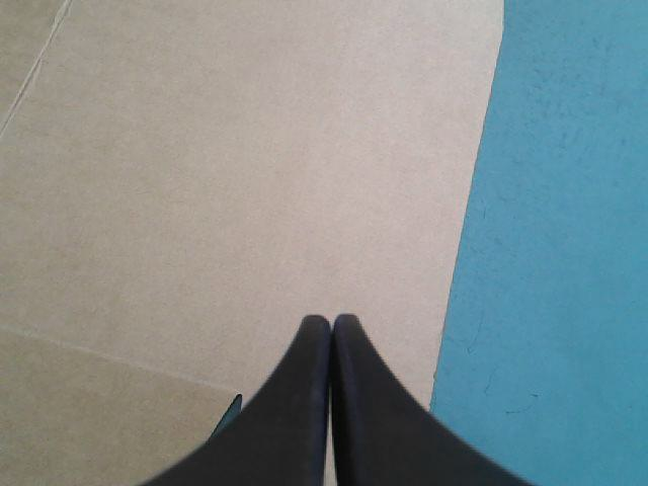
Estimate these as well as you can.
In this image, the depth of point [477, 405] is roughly 27.8 centimetres.
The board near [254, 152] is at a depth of 30.9 centimetres.
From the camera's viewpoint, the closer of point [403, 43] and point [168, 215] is point [168, 215].
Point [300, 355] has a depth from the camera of 9.7 centimetres.
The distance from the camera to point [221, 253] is 28.9 centimetres.
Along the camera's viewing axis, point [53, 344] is 26.5 centimetres out.
